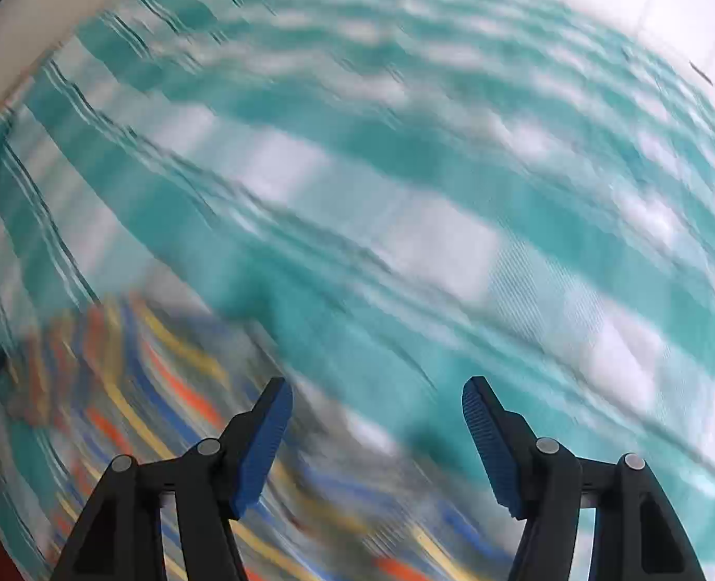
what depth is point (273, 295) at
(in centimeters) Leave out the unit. 22.1
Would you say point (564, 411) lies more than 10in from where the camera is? no
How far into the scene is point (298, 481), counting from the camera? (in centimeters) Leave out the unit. 17.5
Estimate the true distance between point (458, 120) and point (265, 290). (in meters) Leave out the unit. 0.243
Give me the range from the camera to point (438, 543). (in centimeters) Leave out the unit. 15.0
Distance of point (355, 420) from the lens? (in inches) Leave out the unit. 7.4
